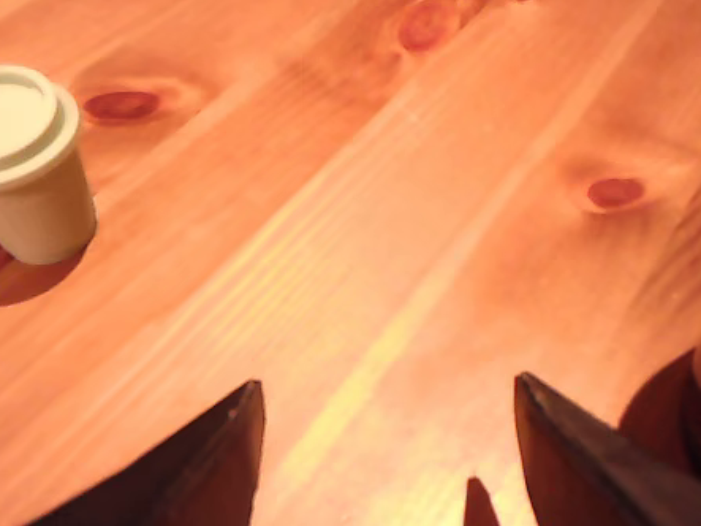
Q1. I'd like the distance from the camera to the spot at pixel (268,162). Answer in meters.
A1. 0.211 metres from the camera.

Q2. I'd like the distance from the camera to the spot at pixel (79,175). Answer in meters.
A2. 0.178 metres from the camera.

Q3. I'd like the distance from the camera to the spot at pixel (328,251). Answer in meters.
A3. 0.191 metres from the camera.

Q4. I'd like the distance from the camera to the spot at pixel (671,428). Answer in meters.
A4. 0.160 metres from the camera.

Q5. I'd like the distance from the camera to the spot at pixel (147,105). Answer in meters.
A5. 0.227 metres from the camera.

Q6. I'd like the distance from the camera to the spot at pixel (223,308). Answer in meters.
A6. 0.180 metres from the camera.

